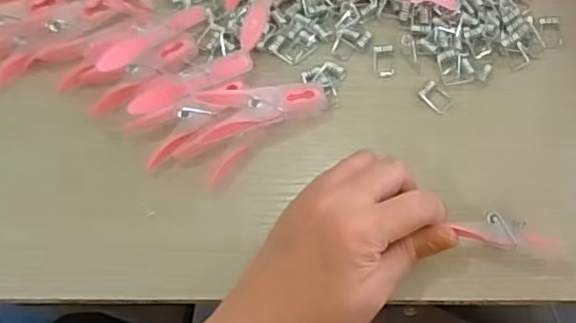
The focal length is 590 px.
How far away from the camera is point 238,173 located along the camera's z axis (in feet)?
1.273

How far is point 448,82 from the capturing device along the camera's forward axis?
37.4cm

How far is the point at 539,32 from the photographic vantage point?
1.201 ft

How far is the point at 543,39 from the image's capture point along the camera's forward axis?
1.196ft

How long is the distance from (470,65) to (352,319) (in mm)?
180

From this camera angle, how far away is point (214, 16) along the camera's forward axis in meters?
0.437

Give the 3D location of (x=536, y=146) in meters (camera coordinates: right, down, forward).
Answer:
(0.155, -0.008, 0.344)

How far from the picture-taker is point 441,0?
0.390 metres

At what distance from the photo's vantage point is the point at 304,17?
41.7 centimetres

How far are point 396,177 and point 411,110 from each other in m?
0.075

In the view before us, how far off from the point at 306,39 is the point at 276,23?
25 mm

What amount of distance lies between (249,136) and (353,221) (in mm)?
119

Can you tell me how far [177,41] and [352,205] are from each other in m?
0.193

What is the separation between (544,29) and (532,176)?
106mm

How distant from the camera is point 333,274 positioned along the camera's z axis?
295mm

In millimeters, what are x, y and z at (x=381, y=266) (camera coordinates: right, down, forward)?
(49, 53, 302)

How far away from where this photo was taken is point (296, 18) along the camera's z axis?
418 mm

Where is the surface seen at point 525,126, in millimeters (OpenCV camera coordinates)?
(150, -22, 351)
